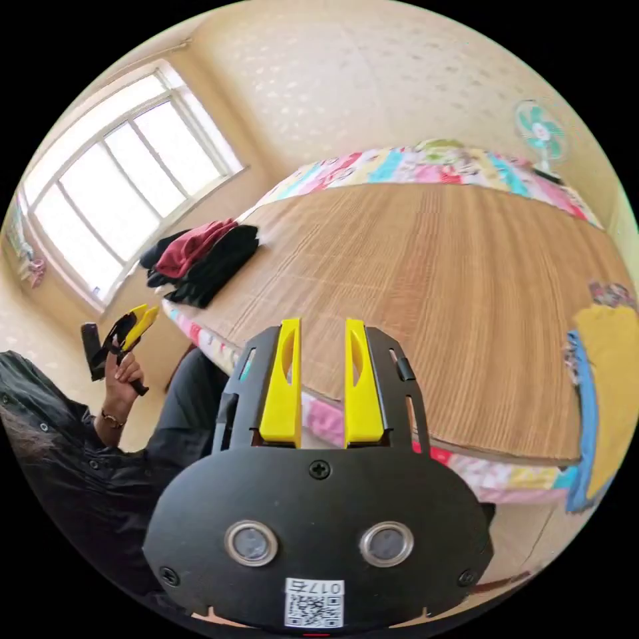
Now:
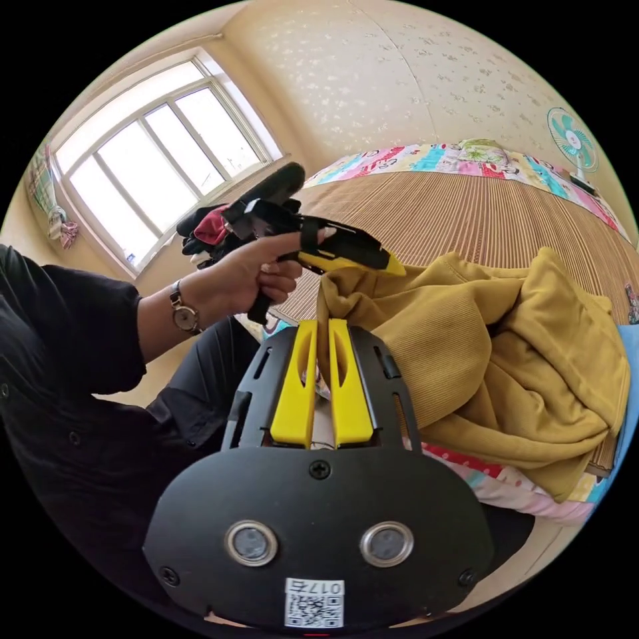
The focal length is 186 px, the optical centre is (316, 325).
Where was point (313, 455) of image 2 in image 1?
on the gripper
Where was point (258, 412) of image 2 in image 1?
moved
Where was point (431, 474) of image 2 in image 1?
on the gripper
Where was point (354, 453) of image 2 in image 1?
on the gripper
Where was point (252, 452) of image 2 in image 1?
on the gripper
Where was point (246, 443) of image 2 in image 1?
on the gripper
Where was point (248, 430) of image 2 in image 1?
on the gripper
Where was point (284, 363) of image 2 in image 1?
moved
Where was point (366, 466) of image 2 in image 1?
on the gripper
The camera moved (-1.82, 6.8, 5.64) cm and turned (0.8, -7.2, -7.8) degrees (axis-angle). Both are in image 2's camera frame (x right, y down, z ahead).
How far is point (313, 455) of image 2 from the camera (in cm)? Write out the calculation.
Same point in image 1: it moves with the camera, so can't triangulate
Depth by eye ≈ 4.8 cm
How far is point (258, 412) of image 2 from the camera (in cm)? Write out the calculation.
Same point in image 1: it moved, so can't triangulate
Depth by eye ≈ 6.6 cm
